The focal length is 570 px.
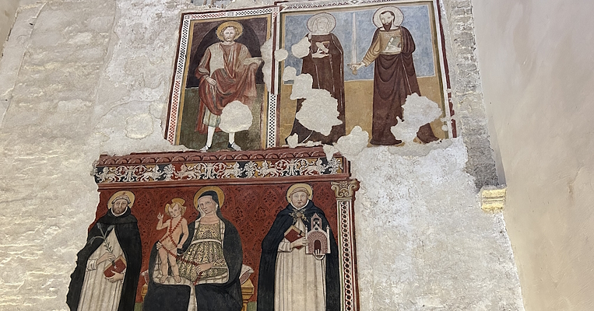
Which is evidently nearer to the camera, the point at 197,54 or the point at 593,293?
the point at 593,293

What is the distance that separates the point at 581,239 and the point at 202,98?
3176 millimetres

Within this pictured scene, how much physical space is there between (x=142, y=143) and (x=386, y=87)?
2.08 m

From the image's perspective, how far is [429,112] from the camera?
4.62 m

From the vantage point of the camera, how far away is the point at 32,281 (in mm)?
4246

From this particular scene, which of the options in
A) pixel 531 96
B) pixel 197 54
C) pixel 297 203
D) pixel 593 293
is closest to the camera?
pixel 593 293

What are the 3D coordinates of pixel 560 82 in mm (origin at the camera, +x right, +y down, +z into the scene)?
(1433, -401, 3113)

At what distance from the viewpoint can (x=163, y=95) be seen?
4980mm

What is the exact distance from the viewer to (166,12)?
18.0 feet

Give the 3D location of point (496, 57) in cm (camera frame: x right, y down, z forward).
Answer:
(150, -74, 431)

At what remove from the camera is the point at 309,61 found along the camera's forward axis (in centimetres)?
501

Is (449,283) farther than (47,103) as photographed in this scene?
No

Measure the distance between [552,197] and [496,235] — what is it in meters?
0.90

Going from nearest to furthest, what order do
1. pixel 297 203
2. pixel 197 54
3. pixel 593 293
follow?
pixel 593 293 < pixel 297 203 < pixel 197 54

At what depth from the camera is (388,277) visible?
4004mm

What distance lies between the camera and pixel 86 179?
4613mm

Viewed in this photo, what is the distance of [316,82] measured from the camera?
16.0 ft

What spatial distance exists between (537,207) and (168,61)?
3.34 meters

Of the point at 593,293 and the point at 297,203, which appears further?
the point at 297,203

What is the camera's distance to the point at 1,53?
543 cm

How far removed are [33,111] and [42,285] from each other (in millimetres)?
1646

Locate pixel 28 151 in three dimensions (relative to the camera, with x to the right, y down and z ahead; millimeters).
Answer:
(-2271, -36, 4832)

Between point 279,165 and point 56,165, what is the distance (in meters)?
1.87
